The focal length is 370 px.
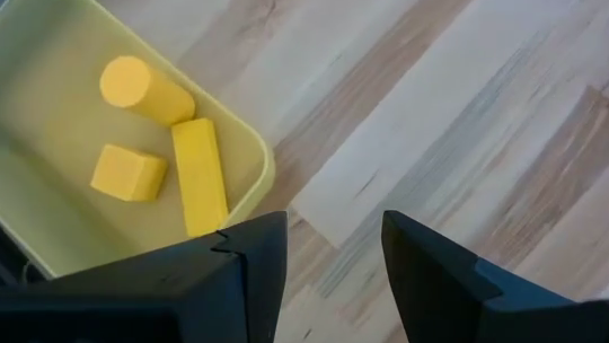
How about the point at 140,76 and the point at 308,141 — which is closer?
the point at 140,76

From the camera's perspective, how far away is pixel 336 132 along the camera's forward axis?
9.69 inches

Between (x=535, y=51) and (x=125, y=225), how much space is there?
30.0cm

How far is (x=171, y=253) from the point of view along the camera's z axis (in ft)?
0.21

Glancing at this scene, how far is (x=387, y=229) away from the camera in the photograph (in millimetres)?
102

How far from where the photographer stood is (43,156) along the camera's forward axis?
269 mm

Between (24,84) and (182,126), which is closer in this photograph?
(182,126)

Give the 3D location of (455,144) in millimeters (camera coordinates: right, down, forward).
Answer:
(97, -17, 236)

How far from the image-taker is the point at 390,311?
233 millimetres

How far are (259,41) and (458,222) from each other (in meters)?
0.18

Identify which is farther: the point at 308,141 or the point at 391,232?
the point at 308,141

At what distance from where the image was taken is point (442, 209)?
23.4cm

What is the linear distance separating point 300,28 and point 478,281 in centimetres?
22.7

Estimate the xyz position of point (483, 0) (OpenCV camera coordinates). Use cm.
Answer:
(11.9, -11.4, 24.1)

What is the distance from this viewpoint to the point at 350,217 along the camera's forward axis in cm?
24.1

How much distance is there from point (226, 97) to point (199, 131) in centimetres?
3.4

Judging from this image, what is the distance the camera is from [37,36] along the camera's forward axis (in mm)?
236
